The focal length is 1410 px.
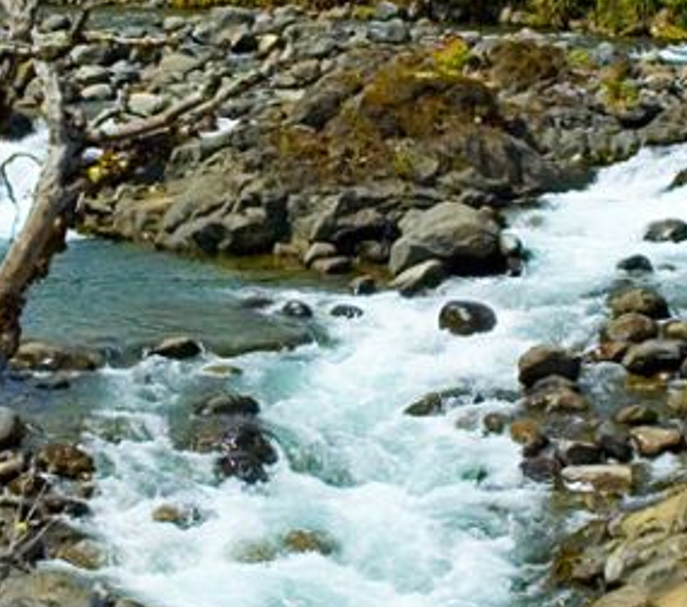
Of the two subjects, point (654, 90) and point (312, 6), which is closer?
point (654, 90)

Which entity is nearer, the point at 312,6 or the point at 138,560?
the point at 138,560

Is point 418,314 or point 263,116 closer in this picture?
point 418,314

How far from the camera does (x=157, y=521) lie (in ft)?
52.8

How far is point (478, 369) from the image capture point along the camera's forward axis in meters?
20.3

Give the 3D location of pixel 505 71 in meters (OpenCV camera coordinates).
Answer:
(4.06, -5.85, 35.27)

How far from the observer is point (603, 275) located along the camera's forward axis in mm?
23983

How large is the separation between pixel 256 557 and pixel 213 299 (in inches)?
343

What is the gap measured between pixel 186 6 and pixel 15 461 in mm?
39243

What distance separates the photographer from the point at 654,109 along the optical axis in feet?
106

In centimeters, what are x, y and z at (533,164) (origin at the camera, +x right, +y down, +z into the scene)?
(395, -288, 2927)

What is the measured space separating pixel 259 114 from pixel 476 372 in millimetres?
14208

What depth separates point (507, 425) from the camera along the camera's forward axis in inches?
724

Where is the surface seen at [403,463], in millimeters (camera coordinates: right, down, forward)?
(738, 1969, 17558)

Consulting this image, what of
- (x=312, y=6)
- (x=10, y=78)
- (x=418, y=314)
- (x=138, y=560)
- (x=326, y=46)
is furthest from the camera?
(x=312, y=6)

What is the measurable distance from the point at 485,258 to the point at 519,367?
4696mm

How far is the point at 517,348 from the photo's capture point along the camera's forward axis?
2097 cm

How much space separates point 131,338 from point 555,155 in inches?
490

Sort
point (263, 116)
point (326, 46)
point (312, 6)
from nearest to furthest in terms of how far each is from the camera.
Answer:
point (263, 116) < point (326, 46) < point (312, 6)

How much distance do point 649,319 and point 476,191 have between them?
718 centimetres

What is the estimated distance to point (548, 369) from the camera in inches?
769

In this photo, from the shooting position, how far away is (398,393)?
64.2ft

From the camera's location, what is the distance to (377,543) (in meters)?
15.8
